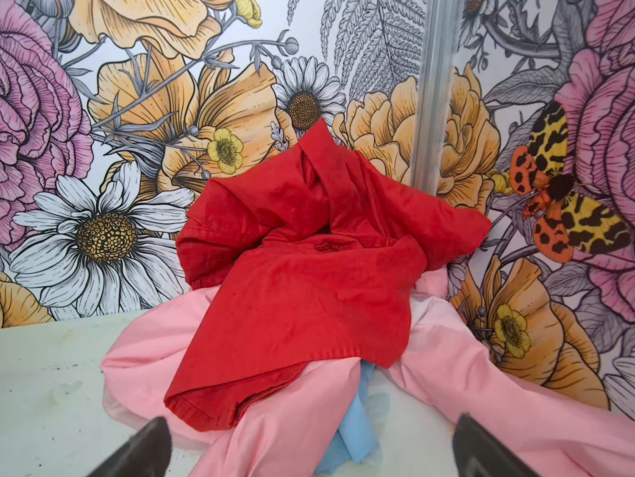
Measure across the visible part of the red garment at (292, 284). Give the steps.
Real span ≈ 36.6 cm
Edge pixels: (192, 426), (375, 169)
Apparent span = √((375 - 192)² + (426 - 169)²) = 315 px
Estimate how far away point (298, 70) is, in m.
0.44
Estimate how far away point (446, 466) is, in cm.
27.3
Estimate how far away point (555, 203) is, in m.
0.30
